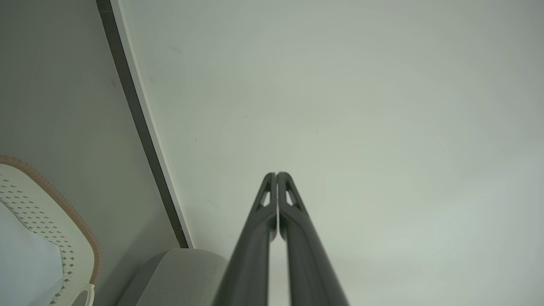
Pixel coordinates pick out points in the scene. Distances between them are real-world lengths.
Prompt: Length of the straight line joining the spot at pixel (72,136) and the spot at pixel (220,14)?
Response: 44.2 centimetres

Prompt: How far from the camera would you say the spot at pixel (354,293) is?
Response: 106.3 centimetres

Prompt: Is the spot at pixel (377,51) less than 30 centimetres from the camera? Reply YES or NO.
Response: NO

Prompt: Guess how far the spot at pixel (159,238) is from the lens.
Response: 78.4 centimetres

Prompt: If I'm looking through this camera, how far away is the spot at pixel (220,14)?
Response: 50.4 centimetres

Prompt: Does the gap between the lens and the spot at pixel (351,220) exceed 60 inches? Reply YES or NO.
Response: NO

